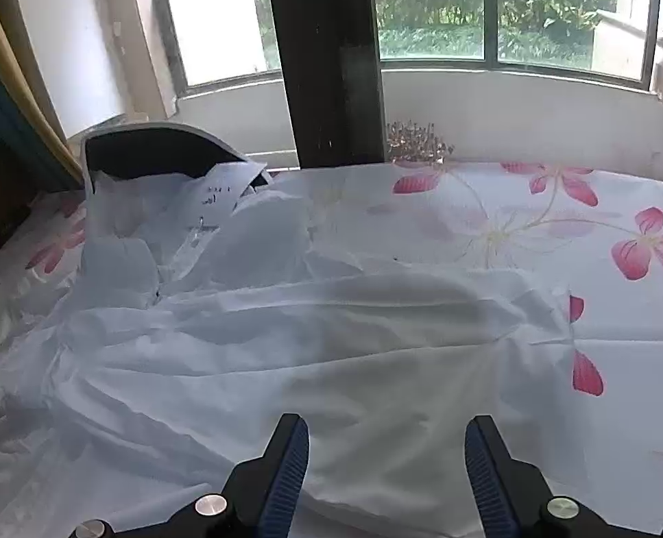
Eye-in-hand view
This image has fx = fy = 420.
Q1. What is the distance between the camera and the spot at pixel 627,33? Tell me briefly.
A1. Roughly 131.3 cm from the viewpoint.

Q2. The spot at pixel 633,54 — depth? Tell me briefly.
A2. Estimated at 136.3 cm.

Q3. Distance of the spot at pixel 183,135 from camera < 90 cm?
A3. Yes

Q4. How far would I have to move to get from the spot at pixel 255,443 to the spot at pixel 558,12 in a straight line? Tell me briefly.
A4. Approximately 193.8 cm.

